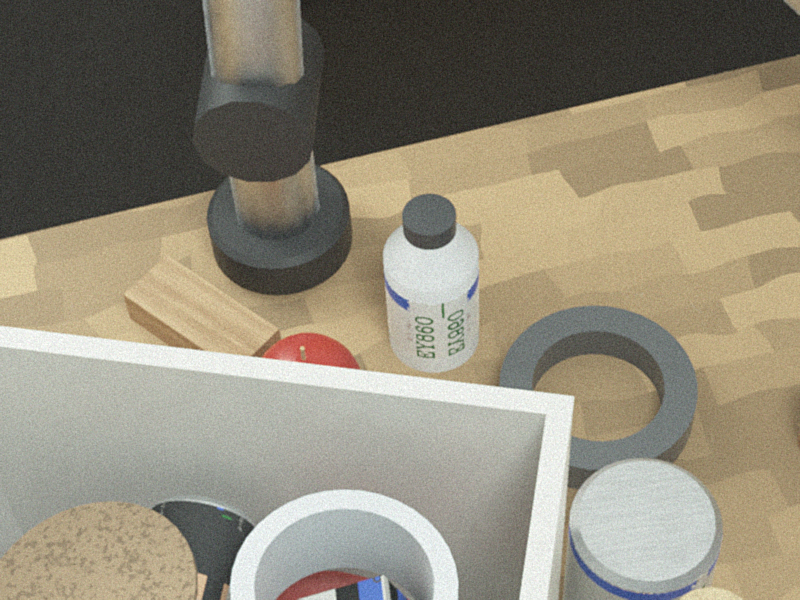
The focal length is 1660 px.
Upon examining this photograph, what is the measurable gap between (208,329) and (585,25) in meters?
1.340

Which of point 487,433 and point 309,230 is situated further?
point 309,230

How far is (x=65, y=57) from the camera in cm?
222.4

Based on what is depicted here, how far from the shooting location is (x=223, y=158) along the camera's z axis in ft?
3.080

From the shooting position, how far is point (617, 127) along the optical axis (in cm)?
110.4

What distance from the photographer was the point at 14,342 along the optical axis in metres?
0.748

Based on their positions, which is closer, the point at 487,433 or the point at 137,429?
the point at 487,433

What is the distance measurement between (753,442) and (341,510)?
32.6cm

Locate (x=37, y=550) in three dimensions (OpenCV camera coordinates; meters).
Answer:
(-0.168, 0.116, 0.772)

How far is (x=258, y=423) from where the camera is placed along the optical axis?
0.762m

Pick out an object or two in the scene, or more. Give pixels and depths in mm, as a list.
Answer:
- block (196, 313): 995 mm

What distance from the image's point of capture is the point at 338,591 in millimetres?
734

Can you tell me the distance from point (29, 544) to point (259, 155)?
26.9 centimetres

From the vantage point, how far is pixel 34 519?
2.894 ft

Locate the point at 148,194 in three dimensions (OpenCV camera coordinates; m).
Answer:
(-0.314, -0.132, 2.074)

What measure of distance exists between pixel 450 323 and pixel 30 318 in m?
0.268

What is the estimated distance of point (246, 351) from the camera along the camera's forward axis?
97.7cm

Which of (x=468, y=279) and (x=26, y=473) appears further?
(x=468, y=279)
